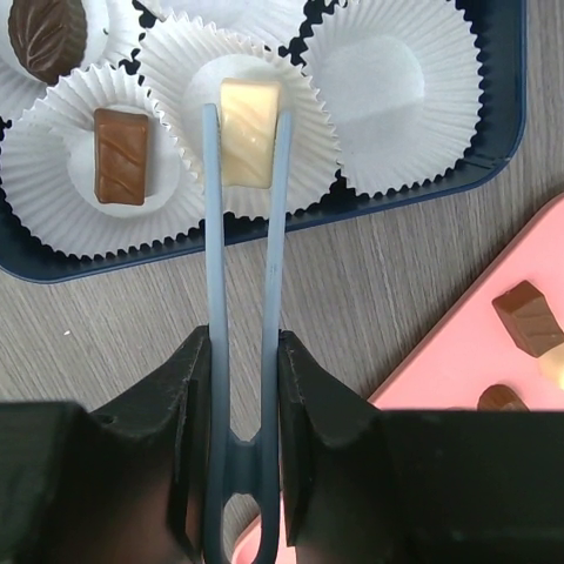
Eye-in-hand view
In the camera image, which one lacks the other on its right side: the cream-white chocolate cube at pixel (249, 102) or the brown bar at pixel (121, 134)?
the cream-white chocolate cube
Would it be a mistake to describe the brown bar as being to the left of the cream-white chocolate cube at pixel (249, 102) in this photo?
no
